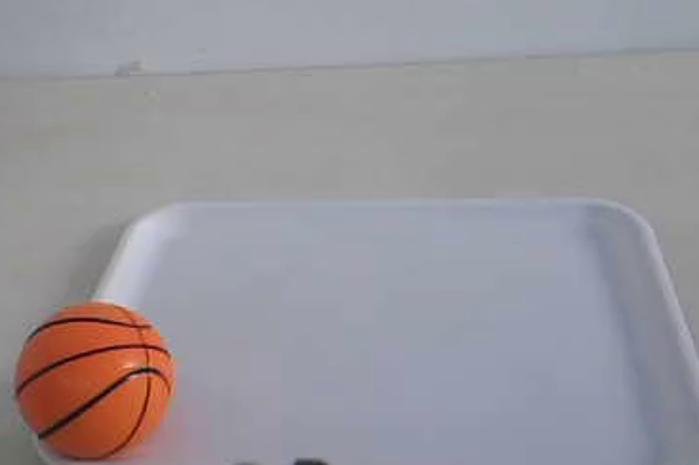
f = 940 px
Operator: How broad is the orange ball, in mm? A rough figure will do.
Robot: ~58 mm
